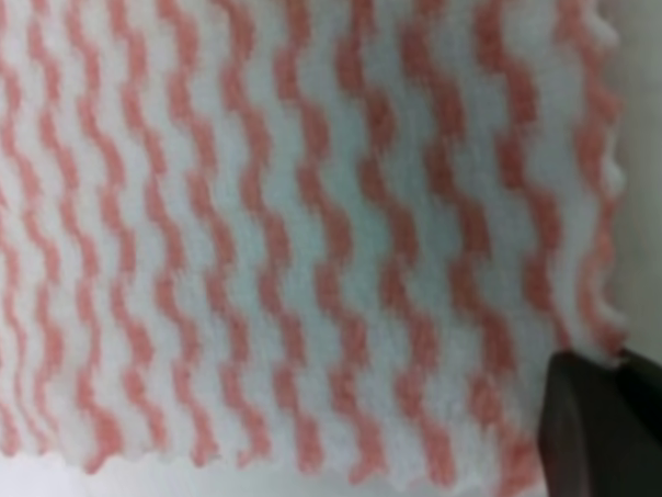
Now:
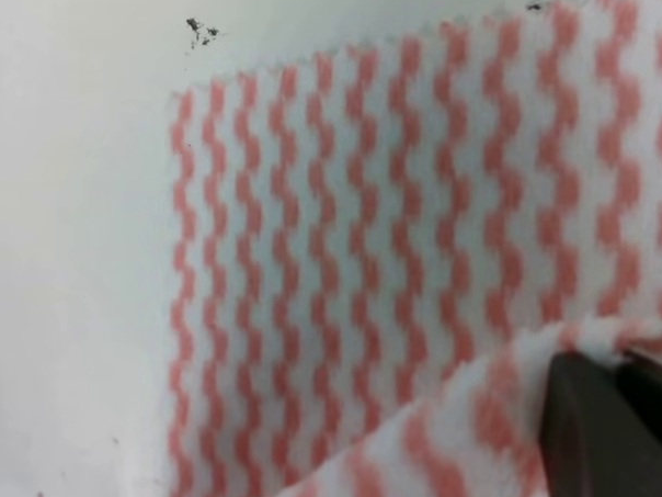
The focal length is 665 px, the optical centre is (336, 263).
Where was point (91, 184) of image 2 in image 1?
out of view
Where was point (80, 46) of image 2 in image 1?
out of view
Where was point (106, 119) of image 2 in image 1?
out of view
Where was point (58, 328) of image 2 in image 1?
out of view
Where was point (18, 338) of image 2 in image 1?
out of view
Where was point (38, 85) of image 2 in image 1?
out of view
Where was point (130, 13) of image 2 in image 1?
out of view
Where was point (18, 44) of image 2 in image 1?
out of view
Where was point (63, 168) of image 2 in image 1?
out of view
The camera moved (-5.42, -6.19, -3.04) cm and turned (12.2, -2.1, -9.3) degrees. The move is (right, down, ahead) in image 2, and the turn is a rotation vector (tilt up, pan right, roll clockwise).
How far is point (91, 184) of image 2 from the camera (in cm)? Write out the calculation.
Same point in image 1: out of view, so can't triangulate
Depth ~ 25.9 cm
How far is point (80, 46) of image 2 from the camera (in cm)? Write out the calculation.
Same point in image 1: out of view, so can't triangulate
Depth ~ 26.9 cm
